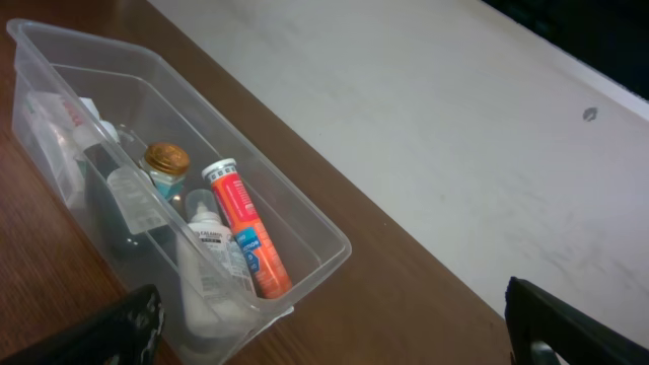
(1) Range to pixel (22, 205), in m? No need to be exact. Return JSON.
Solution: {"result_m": 0.26}
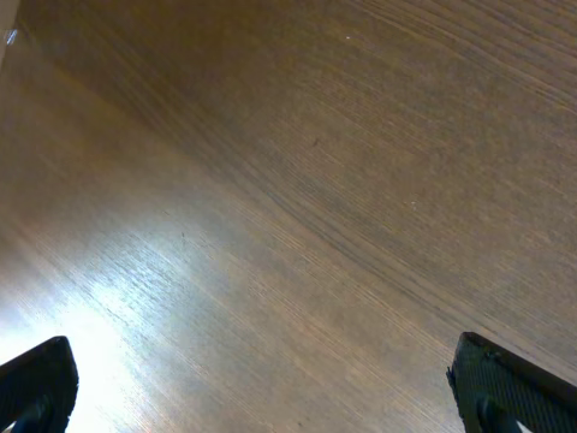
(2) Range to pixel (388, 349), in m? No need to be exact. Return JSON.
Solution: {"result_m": 0.31}
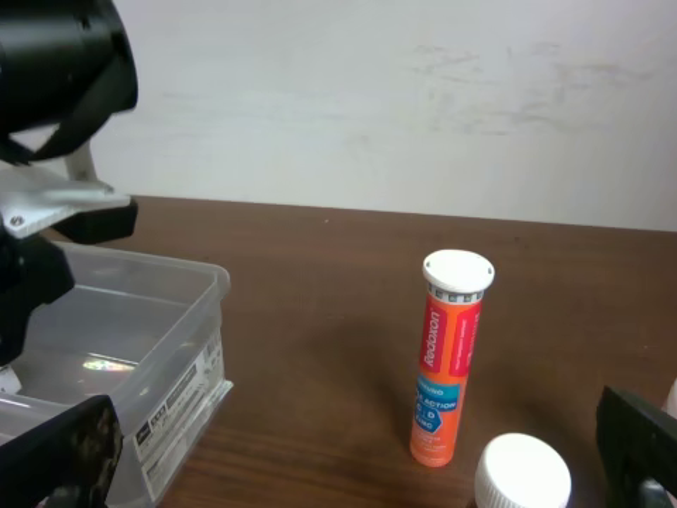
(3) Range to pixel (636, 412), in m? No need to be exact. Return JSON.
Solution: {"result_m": 0.08}
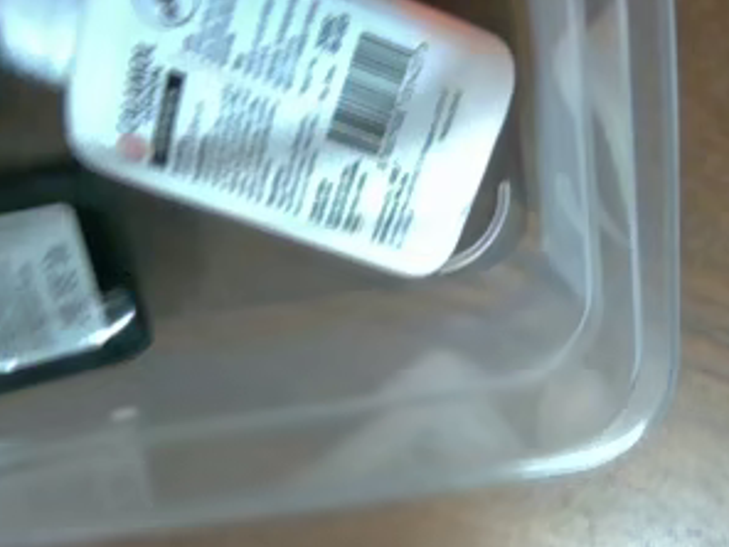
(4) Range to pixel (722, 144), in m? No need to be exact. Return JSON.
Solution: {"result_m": 0.22}
